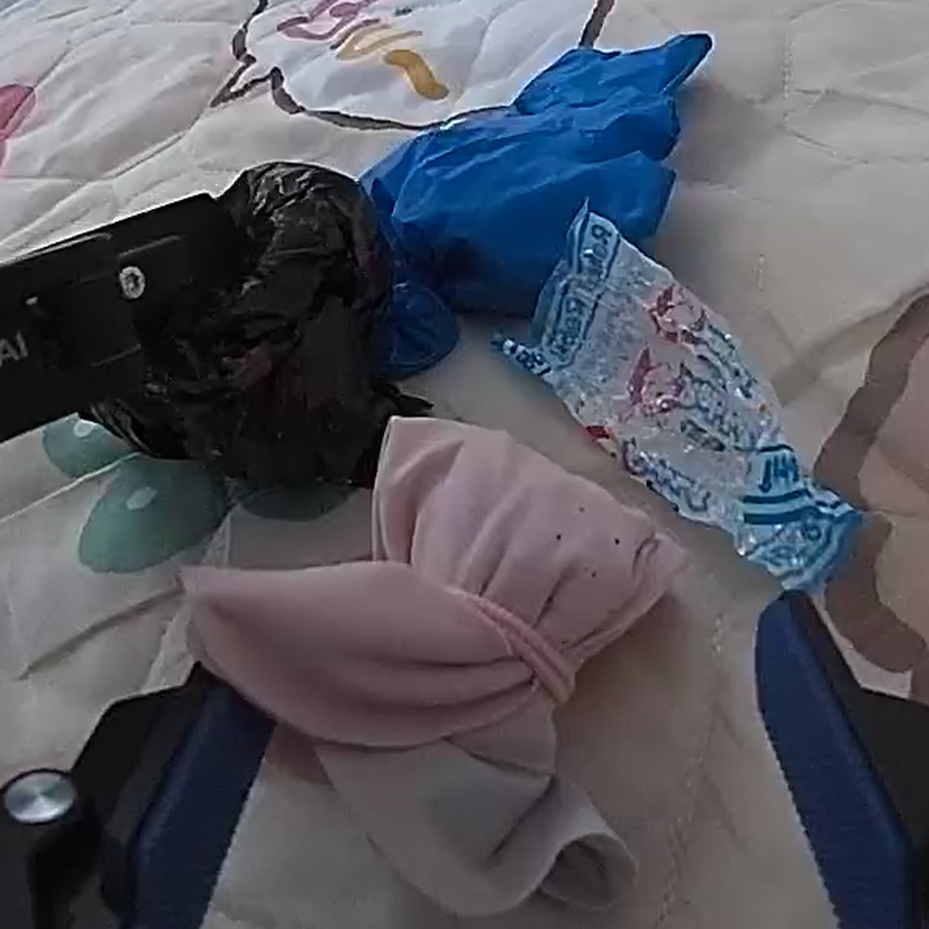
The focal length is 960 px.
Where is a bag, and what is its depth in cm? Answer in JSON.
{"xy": [283, 334], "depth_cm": 16.2}
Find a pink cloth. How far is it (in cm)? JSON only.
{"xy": [455, 647], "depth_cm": 11.8}
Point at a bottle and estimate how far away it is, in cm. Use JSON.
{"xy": [689, 397], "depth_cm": 16.5}
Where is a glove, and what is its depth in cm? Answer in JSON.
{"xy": [533, 194], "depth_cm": 19.6}
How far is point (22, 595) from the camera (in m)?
0.180
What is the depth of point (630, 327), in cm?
17.8
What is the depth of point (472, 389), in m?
0.196
